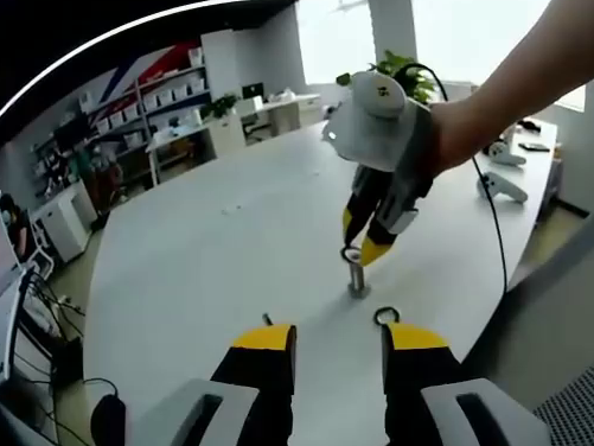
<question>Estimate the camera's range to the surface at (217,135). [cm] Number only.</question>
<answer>273.7</answer>
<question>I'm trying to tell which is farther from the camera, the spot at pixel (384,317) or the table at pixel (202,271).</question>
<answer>table</answer>
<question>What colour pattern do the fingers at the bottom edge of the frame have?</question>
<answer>They are black with yellow tips.</answer>
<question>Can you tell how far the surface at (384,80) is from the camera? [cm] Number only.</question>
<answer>14.9</answer>
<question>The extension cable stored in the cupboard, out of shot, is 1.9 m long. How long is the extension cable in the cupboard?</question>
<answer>The extension cable is 1.9 m long.</answer>
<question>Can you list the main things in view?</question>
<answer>A white table, dark rings, a small metal post, yellow-tipped grippers, a person's arm, white game controllers, shelves and green plants.</answer>
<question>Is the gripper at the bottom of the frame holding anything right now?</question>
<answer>No, its two fingers are apart with nothing gripped between them.</answer>
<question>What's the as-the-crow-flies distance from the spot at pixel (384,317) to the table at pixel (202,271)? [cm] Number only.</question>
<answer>34.0</answer>
